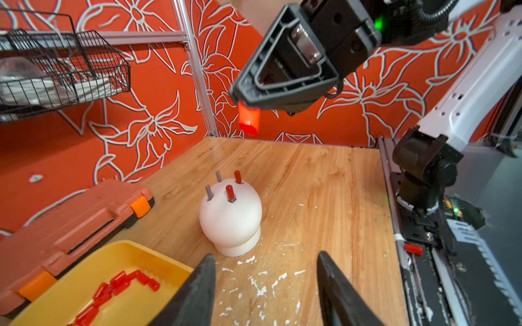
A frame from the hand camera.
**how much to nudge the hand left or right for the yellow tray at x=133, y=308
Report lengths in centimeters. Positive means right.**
-20.9

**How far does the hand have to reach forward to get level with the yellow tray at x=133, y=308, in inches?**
3.8

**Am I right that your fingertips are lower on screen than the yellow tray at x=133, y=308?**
no

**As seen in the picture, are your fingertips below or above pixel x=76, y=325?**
above

